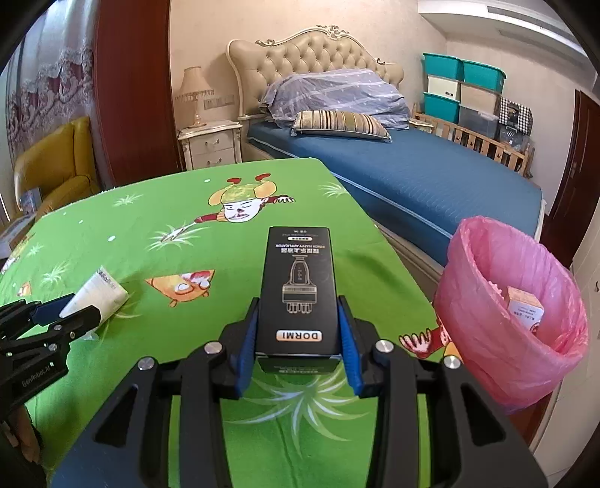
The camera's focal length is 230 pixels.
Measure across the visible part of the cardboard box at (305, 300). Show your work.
Real size ≈ 3.8 cm
Edge pixels: (260, 300), (336, 300)
Size in pixels = 336 − 260 = 76 px
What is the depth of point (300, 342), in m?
0.10
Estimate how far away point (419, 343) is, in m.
0.14
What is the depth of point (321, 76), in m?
1.39
